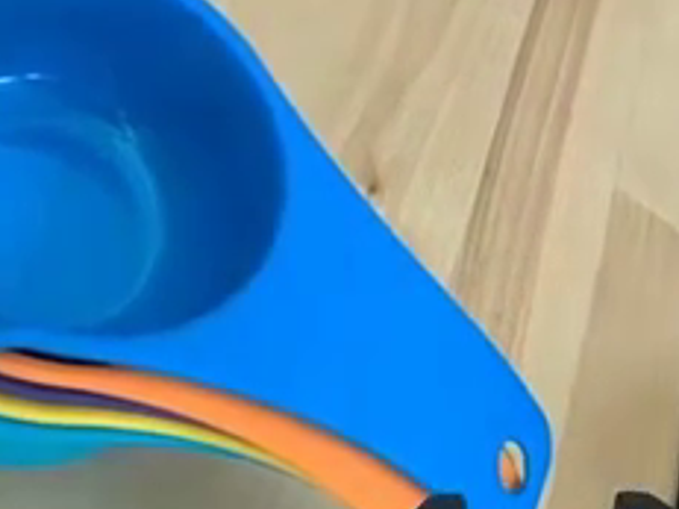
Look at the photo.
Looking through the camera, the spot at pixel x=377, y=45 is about 27.6 centimetres away.
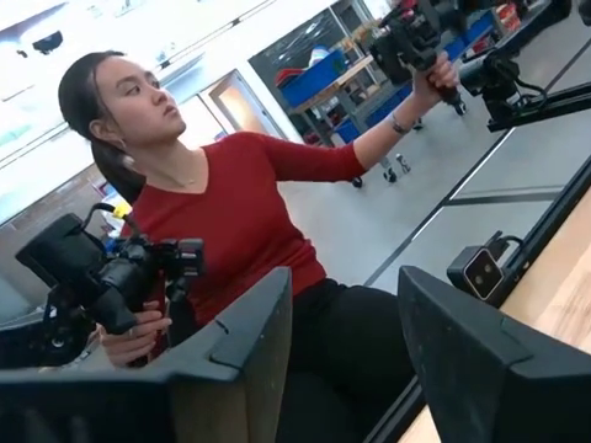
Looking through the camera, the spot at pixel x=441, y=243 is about 205.4 centimetres away.
